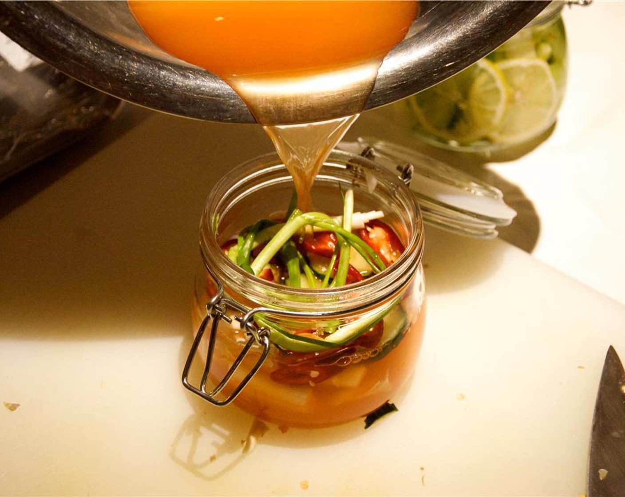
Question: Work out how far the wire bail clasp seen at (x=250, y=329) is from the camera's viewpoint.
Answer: 15.5 in

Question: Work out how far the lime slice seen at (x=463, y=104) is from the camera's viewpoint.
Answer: 22.0 in

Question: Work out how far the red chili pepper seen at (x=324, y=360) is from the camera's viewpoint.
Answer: 16.0 in

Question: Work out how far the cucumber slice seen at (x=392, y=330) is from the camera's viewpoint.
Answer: 16.5 in

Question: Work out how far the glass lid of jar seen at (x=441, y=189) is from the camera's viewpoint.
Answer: 19.7 in

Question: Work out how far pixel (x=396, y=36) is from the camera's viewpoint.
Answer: 15.7 in

